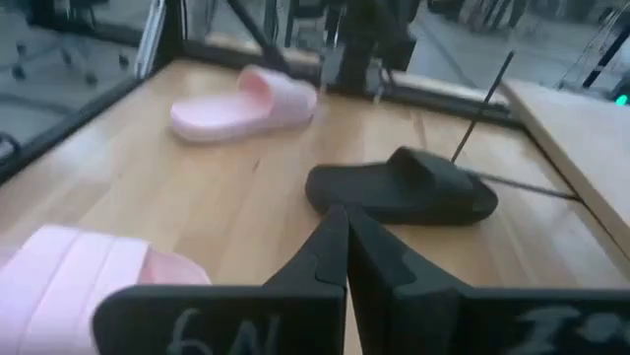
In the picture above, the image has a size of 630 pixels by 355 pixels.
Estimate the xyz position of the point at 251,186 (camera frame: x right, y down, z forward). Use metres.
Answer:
(-0.073, 0.012, 0.376)

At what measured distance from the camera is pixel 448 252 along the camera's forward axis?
34.8 centimetres

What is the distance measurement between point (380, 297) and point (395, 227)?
1.007 ft

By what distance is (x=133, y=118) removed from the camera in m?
0.442

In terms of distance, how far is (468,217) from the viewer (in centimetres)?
37.2

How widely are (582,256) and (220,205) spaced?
0.427 metres

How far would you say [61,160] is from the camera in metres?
0.356

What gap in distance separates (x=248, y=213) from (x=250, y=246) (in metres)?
0.044

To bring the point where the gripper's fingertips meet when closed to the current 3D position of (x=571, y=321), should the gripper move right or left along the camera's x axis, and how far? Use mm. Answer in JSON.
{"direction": "right", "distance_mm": 18}

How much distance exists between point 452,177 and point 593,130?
132 millimetres

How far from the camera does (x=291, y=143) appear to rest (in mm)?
464

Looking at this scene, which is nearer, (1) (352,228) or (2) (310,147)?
(1) (352,228)

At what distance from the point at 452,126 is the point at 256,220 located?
439 millimetres

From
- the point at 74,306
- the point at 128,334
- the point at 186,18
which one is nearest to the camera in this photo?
the point at 128,334

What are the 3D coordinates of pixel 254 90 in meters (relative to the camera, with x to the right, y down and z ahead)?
(-0.089, -0.129, 0.480)

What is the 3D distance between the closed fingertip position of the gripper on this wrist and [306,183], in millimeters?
256

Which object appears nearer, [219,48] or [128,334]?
[128,334]

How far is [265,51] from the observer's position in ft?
1.997

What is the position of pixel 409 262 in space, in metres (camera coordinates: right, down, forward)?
(0.021, 0.019, 0.069)

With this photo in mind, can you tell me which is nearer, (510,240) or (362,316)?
(362,316)

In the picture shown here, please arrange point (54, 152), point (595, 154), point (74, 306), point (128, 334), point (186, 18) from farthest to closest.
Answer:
point (186, 18) > point (54, 152) > point (595, 154) > point (74, 306) > point (128, 334)

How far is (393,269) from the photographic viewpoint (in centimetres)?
6.7

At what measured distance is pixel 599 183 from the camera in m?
0.222

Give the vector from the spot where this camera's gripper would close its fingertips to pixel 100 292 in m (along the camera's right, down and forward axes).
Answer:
(-0.141, 0.052, 0.085)

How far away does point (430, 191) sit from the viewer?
0.352m

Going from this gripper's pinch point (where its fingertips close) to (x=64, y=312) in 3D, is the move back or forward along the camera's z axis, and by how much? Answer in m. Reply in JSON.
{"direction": "forward", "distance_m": 0.069}

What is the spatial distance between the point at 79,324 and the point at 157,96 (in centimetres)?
40.2
